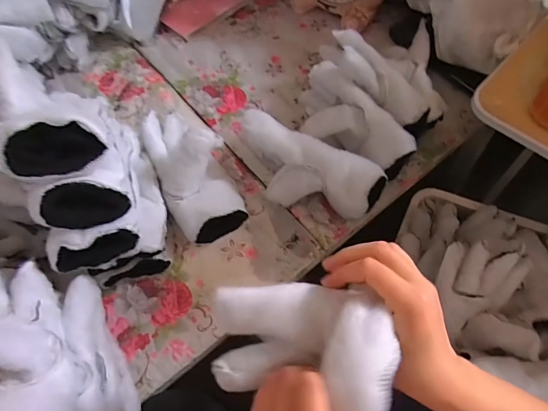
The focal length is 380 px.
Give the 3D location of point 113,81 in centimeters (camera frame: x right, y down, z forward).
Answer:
(-32.0, -24.7, 79.2)

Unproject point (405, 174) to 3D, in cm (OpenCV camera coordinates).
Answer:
(22.4, -5.2, 62.8)

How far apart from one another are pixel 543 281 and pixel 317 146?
15.98 inches

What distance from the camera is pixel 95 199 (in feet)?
1.50

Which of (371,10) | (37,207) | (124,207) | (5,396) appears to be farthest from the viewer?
(371,10)

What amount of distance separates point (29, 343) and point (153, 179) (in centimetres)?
26.9

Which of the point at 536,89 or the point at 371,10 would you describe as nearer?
the point at 536,89

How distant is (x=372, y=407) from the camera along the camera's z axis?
235 millimetres

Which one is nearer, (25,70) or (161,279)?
(161,279)

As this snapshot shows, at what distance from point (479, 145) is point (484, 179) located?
3.33 inches

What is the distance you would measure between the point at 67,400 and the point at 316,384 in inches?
10.95

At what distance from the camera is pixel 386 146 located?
22.25 inches

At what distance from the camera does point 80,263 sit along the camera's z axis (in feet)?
1.57

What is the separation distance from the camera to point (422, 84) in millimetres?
594

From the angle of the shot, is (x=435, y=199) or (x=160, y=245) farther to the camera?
(x=435, y=199)

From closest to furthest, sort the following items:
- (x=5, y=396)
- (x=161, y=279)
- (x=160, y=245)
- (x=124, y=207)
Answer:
(x=5, y=396), (x=124, y=207), (x=160, y=245), (x=161, y=279)

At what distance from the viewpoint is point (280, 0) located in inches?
33.58

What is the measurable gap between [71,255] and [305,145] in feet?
1.11

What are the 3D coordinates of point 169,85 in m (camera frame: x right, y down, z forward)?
(-0.203, -0.235, 0.773)

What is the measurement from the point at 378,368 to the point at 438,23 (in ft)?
2.00

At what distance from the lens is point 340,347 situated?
253 millimetres

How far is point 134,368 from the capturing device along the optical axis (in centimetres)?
53.0

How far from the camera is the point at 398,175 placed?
623mm
